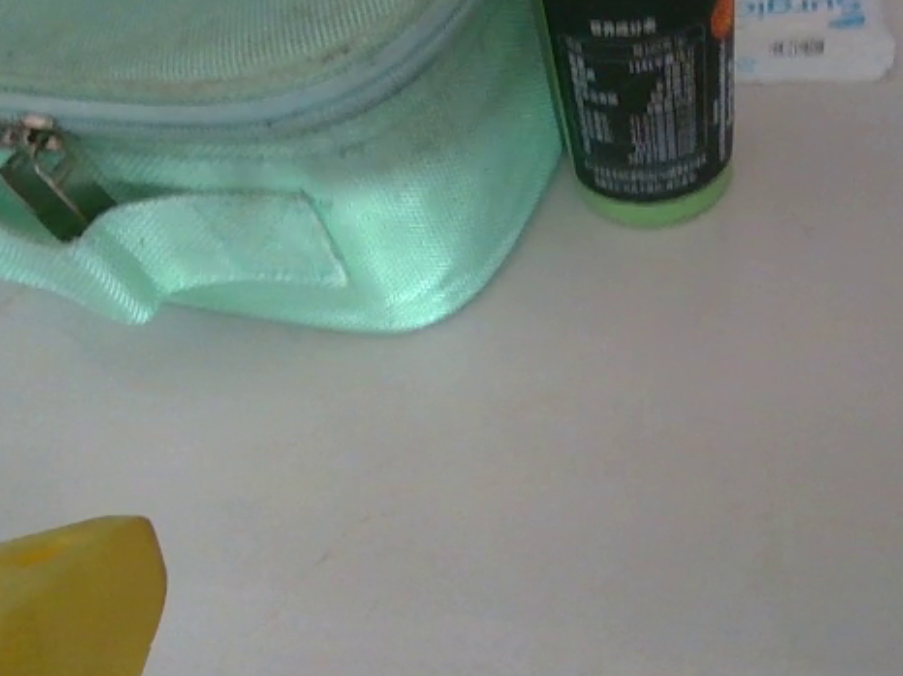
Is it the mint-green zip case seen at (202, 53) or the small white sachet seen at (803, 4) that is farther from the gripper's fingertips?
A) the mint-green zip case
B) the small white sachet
B
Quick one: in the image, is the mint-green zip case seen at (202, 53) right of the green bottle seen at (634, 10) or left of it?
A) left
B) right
A
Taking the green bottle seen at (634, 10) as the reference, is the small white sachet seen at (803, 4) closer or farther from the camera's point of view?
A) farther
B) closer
A
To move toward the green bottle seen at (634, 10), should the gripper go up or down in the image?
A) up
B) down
A
